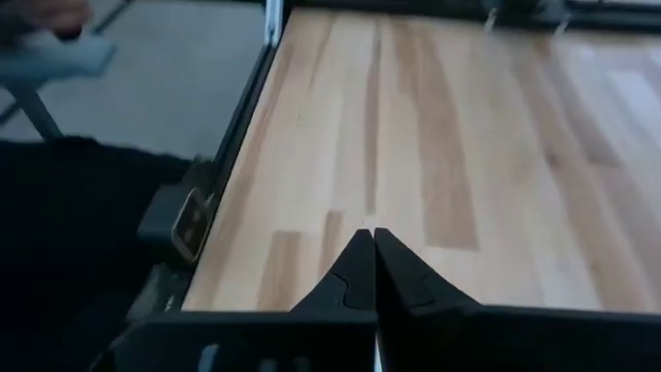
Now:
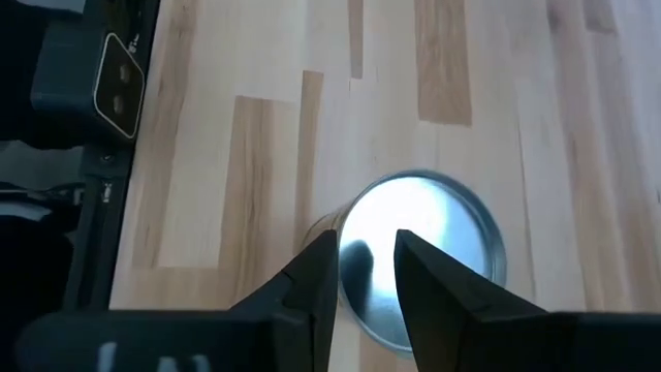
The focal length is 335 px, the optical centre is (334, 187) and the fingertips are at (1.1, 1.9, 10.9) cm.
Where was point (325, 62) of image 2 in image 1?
[345, 204]
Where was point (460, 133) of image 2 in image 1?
[468, 257]
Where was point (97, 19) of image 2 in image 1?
[188, 180]
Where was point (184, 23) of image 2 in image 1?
[245, 182]
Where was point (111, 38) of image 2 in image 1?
[193, 191]
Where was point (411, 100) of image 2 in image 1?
[418, 229]
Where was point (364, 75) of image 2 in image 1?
[376, 213]
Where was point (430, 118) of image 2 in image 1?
[436, 243]
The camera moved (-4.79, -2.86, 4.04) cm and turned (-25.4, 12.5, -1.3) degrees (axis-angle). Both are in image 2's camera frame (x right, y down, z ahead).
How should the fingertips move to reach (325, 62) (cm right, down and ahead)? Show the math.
Match in image 1: (345, 204)
Lens distortion: small
With the camera's turn undone = (345, 204) rotated by (25.4, -12.5, 1.3) degrees = (269, 46)
Disparity in x = 269 - 325 = -56 px
Pixels from centre = 269 - 334 = -65 px
Depth = (focal length * move right - pixels from centre * move ahead) / disparity = (335 * (-4.79) - (-65) * 4.04) / (-56) = (-1604.65 - (-262.6)) / (-56) = -1342.05 / (-56) = 24.0 cm
Right of the camera = (x - centre x) * depth / focal length = (325 - 334) * 24.0 / 335 = -0.6 cm
Down from the camera = (y - centre y) * depth / focal length = (62 - 187) * 24.0 / 335 = -9.0 cm
From the fingertips = (right, down, depth) - fingertips = (-0.6, -9.0, 24.0) - (1.1, 1.9, 10.9) = (-1.7, -10.9, 13.1) cm
Between the fingers? no
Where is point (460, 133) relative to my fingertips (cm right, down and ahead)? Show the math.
Match in image 1: (468, 257)
Lens distortion: small
With the camera's turn undone = (468, 257) rotated by (25.4, -12.5, 1.3) degrees = (389, 108)
Disparity in x = 389 - 460 = -71 px
Pixels from centre = 389 - 334 = 55 px
Depth = (focal length * move right - pixels from centre * move ahead) / disparity = (335 * (-4.79) - 55 * 4.04) / (-71) = (-1604.65 - 222.2) / (-71) = -1826.85 / (-71) = 25.7 cm
Right of the camera = (x - centre x) * depth / focal length = (460 - 334) * 25.7 / 335 = 9.7 cm
Down from the camera = (y - centre y) * depth / focal length = (133 - 187) * 25.7 / 335 = -4.1 cm
From the fingertips = (right, down, depth) - fingertips = (9.7, -4.1, 25.7) - (1.1, 1.9, 10.9) = (8.6, -6.0, 14.8) cm
Between the fingers? no
